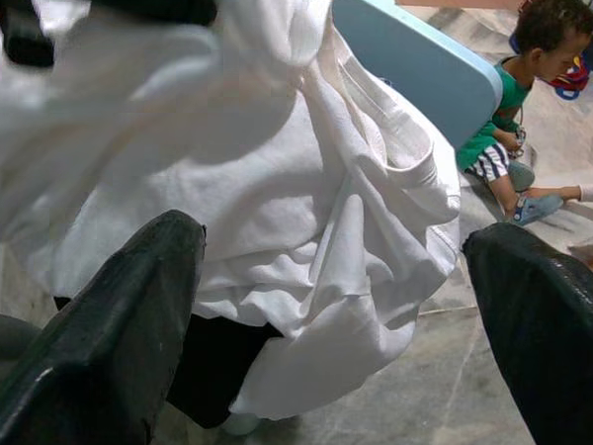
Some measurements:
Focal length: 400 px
Question: ok so point x=485, y=162 and point x=314, y=213, which one is further away from the camera in this shot
A: point x=485, y=162 B: point x=314, y=213
Answer: A

Question: Is it more than 4 centimetres from the camera to point x=183, y=271?
A: Yes B: No
Answer: A

Question: Where along the depth axis is point x=388, y=417, counting from the camera?
A: 78.0 centimetres B: 120.2 centimetres C: 185.1 centimetres D: 50.7 centimetres
Answer: A

Question: Estimate the real-world distance between point x=314, y=213 and point x=194, y=155.
A: 4.2 centimetres B: 12.5 centimetres C: 21.4 centimetres D: 7.3 centimetres
Answer: D

Question: Which is the closer of the two, point x=194, y=155 or point x=168, y=323?
A: point x=194, y=155 B: point x=168, y=323
Answer: B

